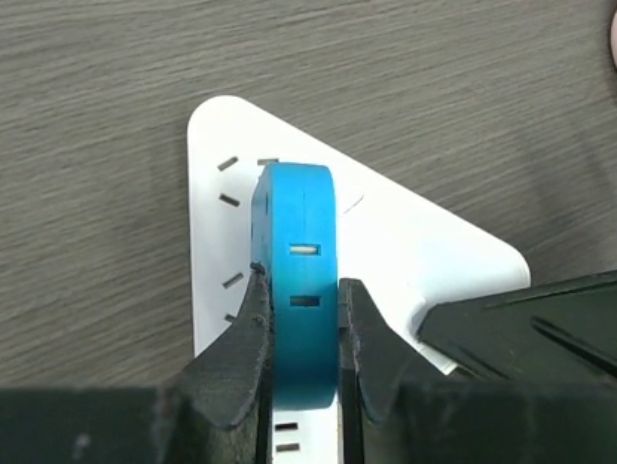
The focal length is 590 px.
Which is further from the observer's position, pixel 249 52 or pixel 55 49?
pixel 249 52

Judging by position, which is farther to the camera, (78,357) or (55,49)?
(55,49)

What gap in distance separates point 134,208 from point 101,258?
0.073 ft

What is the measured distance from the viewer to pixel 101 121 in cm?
23.0

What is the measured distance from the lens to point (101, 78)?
23.4 cm

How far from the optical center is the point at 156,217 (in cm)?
22.8

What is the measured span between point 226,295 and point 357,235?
5.4 centimetres

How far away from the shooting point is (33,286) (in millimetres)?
209

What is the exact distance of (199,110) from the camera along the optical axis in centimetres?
23.7

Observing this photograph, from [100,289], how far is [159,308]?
2.2cm

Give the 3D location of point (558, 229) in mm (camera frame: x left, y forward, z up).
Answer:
(-123, 283, 1)

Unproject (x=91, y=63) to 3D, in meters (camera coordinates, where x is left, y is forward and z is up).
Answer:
(0.087, 0.235, 0.068)

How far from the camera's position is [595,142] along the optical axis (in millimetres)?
304

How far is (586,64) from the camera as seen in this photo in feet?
1.039

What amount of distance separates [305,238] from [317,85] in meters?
0.139

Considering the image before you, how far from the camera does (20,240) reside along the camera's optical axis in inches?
8.32

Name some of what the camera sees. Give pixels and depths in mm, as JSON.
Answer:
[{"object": "white triangular socket", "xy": [402, 252], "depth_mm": 215}, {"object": "flat blue plug", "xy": [299, 290], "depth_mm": 137}]

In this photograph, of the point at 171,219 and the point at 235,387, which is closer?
the point at 235,387
